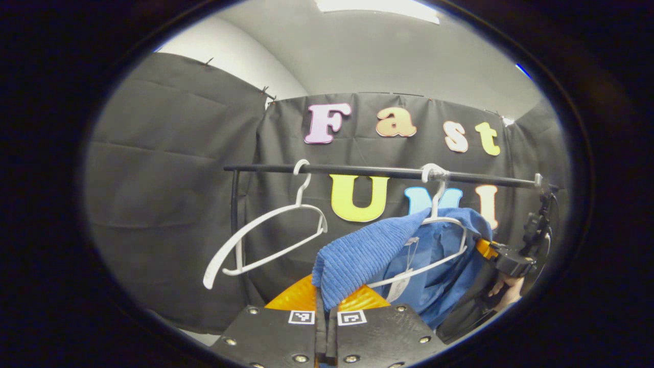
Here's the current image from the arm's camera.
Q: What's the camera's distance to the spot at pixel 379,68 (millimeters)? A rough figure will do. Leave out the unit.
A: 1612
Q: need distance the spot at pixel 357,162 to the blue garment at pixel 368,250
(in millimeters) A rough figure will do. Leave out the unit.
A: 876
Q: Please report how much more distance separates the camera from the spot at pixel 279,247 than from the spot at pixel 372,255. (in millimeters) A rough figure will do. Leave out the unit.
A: 819
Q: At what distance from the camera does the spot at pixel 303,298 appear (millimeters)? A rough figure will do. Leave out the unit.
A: 80
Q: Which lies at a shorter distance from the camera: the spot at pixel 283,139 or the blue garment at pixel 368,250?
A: blue garment at pixel 368,250
